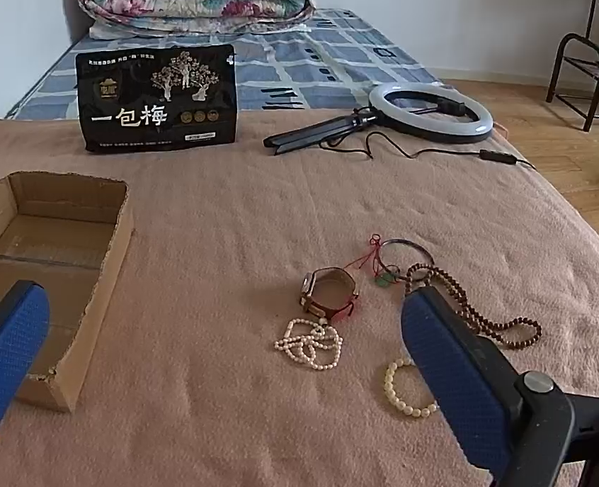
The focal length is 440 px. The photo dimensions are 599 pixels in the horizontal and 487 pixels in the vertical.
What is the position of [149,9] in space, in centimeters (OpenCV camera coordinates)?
(-41.8, -66.3, 106.4)

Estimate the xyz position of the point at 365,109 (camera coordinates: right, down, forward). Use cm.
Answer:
(12.7, -24.2, 77.6)

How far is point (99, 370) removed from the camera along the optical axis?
340 millimetres

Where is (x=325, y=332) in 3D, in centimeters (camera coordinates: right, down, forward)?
(2.6, 8.3, 40.3)

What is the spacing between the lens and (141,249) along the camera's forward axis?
460 millimetres

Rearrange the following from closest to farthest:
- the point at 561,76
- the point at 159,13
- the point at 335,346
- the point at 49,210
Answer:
1. the point at 335,346
2. the point at 49,210
3. the point at 159,13
4. the point at 561,76

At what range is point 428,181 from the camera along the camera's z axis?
24.36 inches

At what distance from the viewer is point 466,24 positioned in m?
1.780

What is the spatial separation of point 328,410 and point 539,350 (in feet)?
0.757

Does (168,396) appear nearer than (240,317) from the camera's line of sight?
Yes

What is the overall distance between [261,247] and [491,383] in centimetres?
41.2

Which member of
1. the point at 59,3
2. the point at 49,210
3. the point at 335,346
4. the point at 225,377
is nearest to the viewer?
the point at 225,377

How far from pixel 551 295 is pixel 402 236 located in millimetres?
203

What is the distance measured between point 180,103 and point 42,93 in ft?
1.445

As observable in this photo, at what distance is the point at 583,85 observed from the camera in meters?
2.007

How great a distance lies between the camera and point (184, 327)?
390mm

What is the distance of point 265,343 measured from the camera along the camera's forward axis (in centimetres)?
38.8

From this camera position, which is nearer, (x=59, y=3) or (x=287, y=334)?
(x=287, y=334)

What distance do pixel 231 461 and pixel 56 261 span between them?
0.275 meters

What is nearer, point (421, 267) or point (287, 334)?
point (287, 334)

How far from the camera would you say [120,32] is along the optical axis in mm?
1092

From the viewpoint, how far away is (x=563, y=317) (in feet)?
1.402

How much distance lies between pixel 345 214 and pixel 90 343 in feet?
1.103
